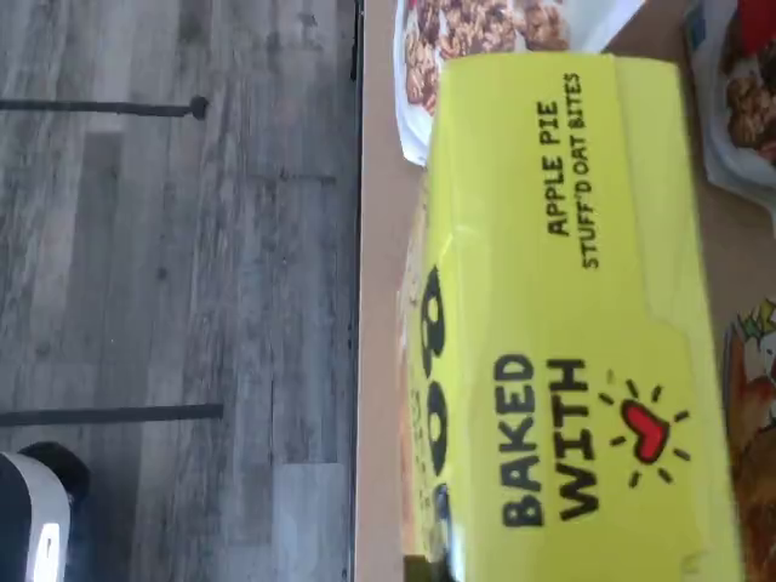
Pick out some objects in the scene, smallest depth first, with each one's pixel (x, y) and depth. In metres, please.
- granola cereal bag: [428, 34], 0.259 m
- granola cereal bag: [731, 44], 0.294 m
- white robot vacuum: [43, 485], 0.667 m

